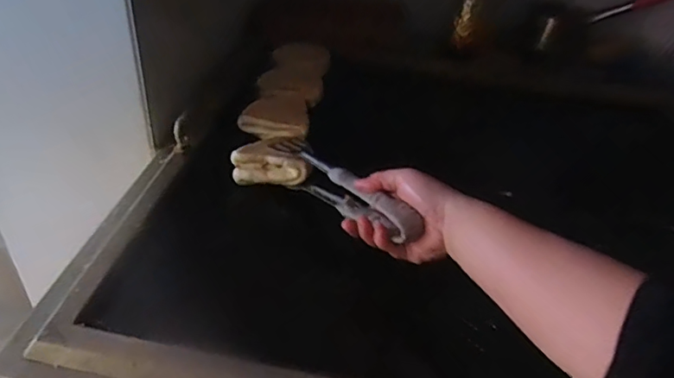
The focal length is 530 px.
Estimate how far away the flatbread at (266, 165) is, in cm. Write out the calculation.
Edges: (232, 164), (309, 164)
True size ≈ 9.5 cm
Size in pixels = 309 − 232 = 77 px
Depth = focal length × true size ÷ size in pixels = 530 × 9.5 ÷ 77 = 65.4 cm
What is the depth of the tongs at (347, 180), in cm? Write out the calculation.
Edges: (295, 139), (420, 238)
True size ≈ 17.6 cm
Size in pixels = √((420 − 295)² + (238 − 139)²) = 159 px
Depth = focal length × true size ÷ size in pixels = 530 × 17.6 ÷ 159 = 58.7 cm
